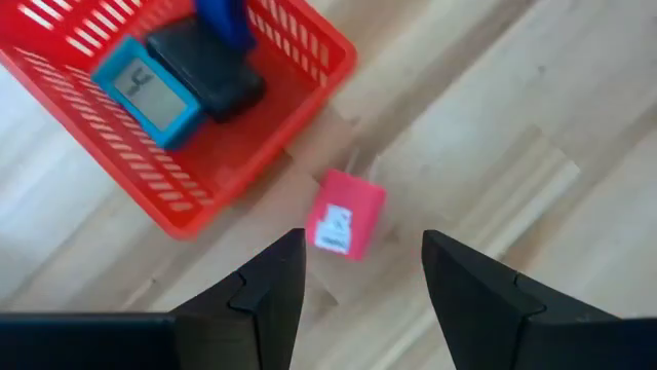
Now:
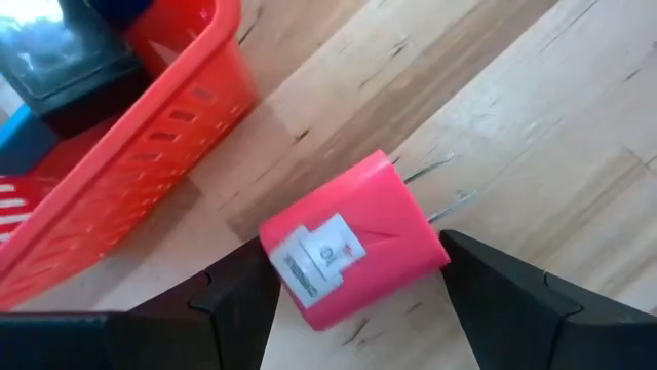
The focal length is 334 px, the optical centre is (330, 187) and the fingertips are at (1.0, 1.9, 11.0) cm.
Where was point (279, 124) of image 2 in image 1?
[338, 116]
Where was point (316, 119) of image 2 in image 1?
[362, 112]
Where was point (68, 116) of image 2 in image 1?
[226, 113]
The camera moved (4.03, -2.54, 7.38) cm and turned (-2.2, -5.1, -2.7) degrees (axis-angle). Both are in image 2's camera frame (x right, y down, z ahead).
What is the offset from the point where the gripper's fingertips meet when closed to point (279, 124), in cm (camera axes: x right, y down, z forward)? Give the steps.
Same point in image 1: (338, 116)
Lens distortion: small
Corrected for the turn = (338, 116) rotated by (2.2, 5.1, 2.7) degrees = (372, 103)
Shift in x = 372 - 279 = 93 px
Pixels from centre = 372 - 330 = 42 px
Depth = (focal length × move right - pixels from centre × move ahead) / shift = (334 × 4.03 - 42 × 7.38) / 93 = (1346.02 - 309.96) / 93 = 1036.06 / 93 = 11.1 cm
Right of the camera = (x - centre x) × depth / focal length = (279 - 330) × 11.1 / 334 = -1.7 cm
Down from the camera = (y - centre y) × depth / focal length = (124 - 187) × 11.1 / 334 = -2.1 cm
From the fingertips = (right, down, depth) - fingertips = (-1.7, -2.1, 11.1) - (1.0, 1.9, 11.0) = (-2.7, -4.0, 0.1) cm
Between the fingers? no
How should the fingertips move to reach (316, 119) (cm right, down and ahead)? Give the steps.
Same point in image 1: (362, 112)
Lens distortion: small
Corrected for the turn = (362, 112) rotated by (2.2, 5.1, 2.7) degrees = (397, 100)
Shift in x = 397 - 316 = 81 px
Pixels from centre = 397 - 330 = 67 px
Depth = (focal length × move right - pixels from centre × move ahead) / shift = (334 × 4.03 - 67 × 7.38) / 81 = (1346.02 - 494.46) / 81 = 851.56 / 81 = 10.5 cm
Right of the camera = (x - centre x) × depth / focal length = (316 - 330) × 10.5 / 334 = -0.4 cm
Down from the camera = (y - centre y) × depth / focal length = (119 - 187) × 10.5 / 334 = -2.1 cm
From the fingertips = (right, down, depth) - fingertips = (-0.4, -2.1, 10.5) - (1.0, 1.9, 11.0) = (-1.4, -4.0, -0.5) cm
Between the fingers? no
